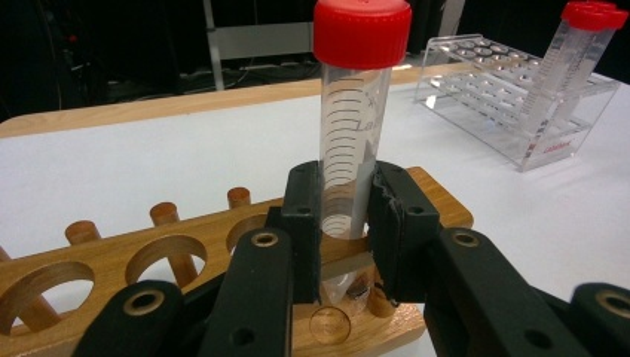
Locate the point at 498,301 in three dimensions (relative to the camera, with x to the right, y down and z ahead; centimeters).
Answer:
(3.0, 2.0, 5.2)

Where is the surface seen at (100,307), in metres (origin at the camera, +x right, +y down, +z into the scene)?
(-0.056, 0.033, 0.084)

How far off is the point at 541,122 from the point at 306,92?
11.18 inches

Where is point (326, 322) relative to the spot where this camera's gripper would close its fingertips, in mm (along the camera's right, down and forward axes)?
(-4, 62, 43)

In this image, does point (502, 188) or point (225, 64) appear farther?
point (225, 64)

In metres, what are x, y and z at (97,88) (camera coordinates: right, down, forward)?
(-1.045, -0.436, 1.536)

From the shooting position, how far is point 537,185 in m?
0.273

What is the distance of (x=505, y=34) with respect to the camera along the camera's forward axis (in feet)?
4.134

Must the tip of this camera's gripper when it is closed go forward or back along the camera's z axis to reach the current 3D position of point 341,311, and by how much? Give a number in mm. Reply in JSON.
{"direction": "forward", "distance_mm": 48}

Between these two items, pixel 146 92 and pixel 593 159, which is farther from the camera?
pixel 146 92

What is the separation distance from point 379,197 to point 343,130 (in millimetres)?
20

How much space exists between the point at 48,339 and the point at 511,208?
0.276 meters

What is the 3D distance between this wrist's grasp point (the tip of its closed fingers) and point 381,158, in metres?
0.191

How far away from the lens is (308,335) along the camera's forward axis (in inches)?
5.93

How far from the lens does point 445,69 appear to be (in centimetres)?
35.0

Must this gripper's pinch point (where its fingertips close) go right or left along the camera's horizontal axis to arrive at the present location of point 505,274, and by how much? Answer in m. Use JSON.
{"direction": "right", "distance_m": 0.025}

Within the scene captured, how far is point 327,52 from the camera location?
0.066m

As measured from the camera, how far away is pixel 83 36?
5.193 feet

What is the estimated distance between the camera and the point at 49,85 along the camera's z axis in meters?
1.105

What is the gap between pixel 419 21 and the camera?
2.299m

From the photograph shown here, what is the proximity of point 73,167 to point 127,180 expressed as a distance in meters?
0.054

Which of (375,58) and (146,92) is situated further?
(146,92)

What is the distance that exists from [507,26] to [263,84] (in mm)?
1254

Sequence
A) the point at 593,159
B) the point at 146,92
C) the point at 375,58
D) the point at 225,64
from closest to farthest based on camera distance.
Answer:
the point at 375,58 < the point at 593,159 < the point at 146,92 < the point at 225,64

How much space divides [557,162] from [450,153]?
0.100 metres

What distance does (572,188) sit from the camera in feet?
0.894

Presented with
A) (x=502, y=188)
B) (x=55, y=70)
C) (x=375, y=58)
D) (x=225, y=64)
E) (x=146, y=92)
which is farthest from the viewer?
(x=225, y=64)
